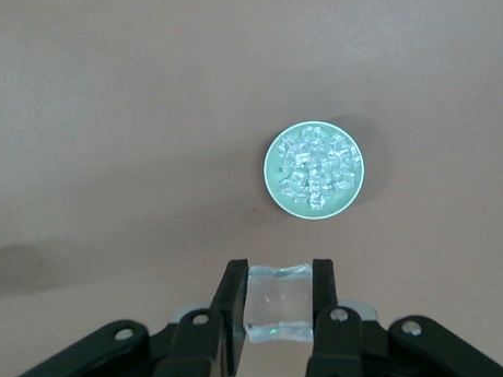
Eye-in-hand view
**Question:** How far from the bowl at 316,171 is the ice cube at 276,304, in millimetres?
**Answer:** around 443 millimetres

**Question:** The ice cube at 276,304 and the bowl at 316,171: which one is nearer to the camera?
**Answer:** the ice cube

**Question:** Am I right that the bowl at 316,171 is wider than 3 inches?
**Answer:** yes

